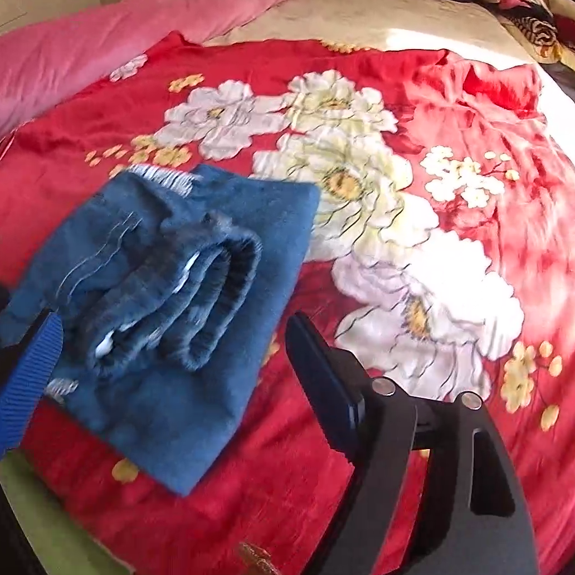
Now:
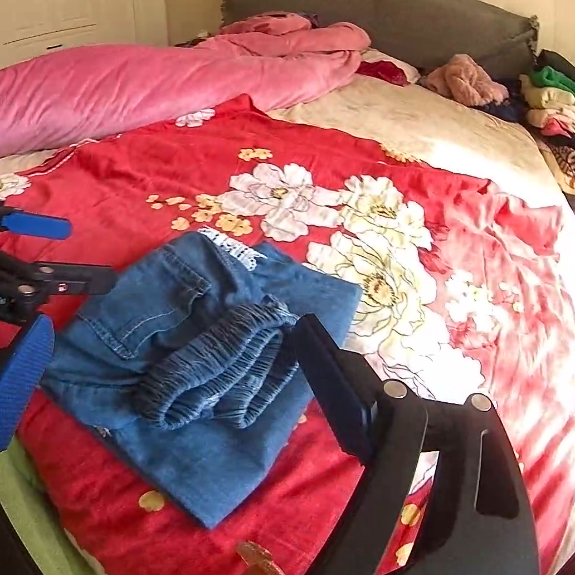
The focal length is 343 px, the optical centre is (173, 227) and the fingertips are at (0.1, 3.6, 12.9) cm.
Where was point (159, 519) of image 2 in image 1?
[138, 490]
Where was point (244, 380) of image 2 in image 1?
[187, 312]
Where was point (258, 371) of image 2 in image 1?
[203, 300]
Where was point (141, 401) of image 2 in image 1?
[77, 350]
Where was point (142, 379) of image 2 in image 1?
[77, 325]
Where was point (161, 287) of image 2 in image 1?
[89, 230]
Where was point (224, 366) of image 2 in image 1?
[160, 298]
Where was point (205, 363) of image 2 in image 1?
[137, 298]
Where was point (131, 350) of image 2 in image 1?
[62, 301]
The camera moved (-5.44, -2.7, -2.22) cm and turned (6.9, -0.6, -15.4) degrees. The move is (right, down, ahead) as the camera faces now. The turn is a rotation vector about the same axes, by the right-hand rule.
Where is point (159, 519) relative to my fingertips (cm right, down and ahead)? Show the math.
In image 1: (138, 490)
Lens distortion: too large to triangulate
Depth by eye ≈ 16.1 cm
Right of the camera ≈ -0.9 cm
Down from the camera ≈ 18.8 cm
From the fingertips = (right, down, depth) - fingertips = (-0.9, 18.8, 16.1) - (0.1, 3.6, 12.9) = (-1.0, 15.2, 3.2) cm
Between the fingers? no
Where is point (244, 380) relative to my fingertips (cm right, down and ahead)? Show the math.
In image 1: (187, 312)
Lens distortion: too large to triangulate
Depth by eye ≈ 21.0 cm
Right of the camera ≈ 4.8 cm
Down from the camera ≈ 10.2 cm
From the fingertips = (right, down, depth) - fingertips = (4.8, 10.2, 21.0) - (0.1, 3.6, 12.9) = (4.7, 6.6, 8.1) cm
Between the fingers? no
